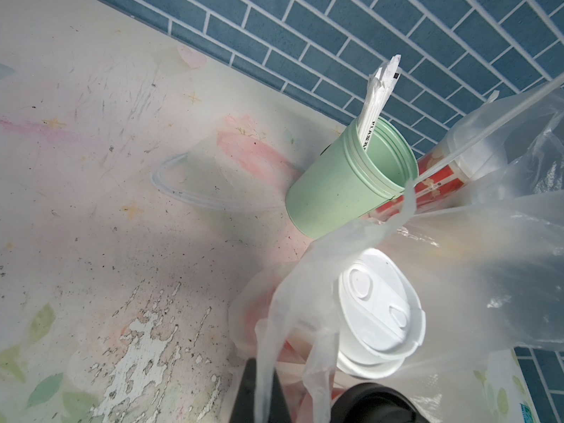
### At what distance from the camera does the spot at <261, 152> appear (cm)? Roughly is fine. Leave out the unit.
42

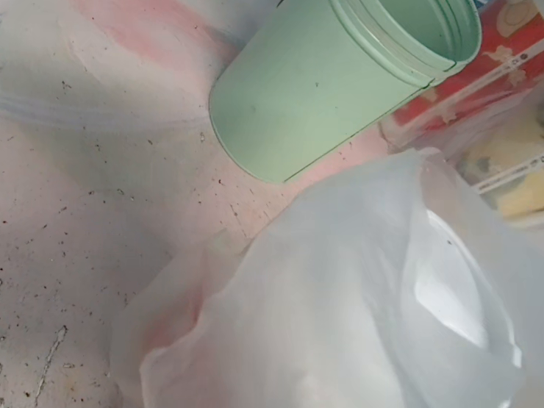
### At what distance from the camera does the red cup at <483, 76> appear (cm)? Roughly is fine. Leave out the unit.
45

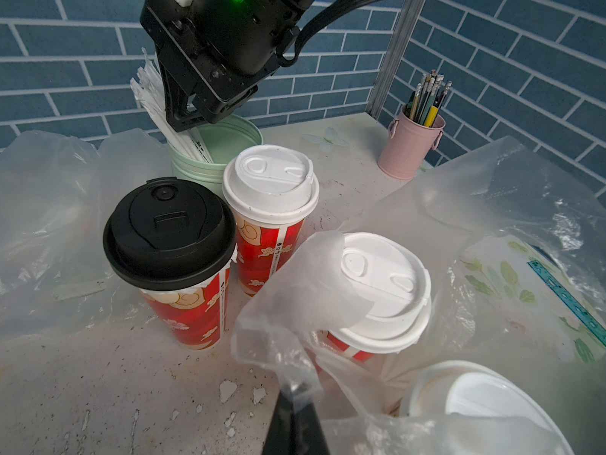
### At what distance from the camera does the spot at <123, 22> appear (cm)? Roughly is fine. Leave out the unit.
40

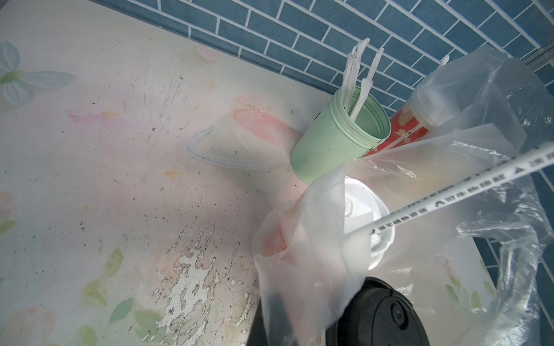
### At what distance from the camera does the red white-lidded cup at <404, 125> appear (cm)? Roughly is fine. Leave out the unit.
38

